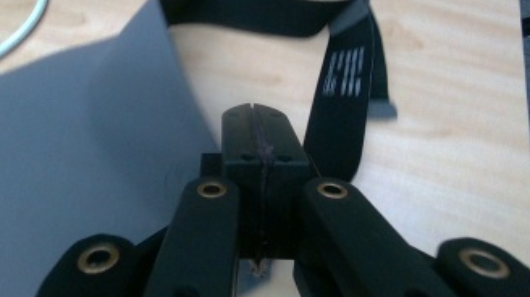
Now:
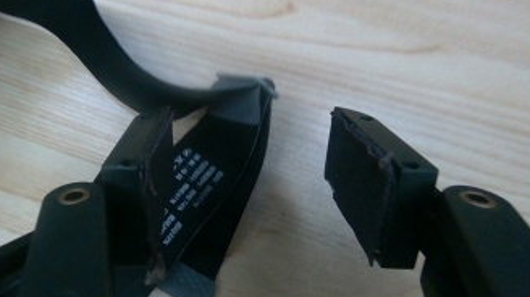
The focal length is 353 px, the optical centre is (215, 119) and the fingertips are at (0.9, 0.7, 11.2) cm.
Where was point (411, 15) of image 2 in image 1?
[427, 106]
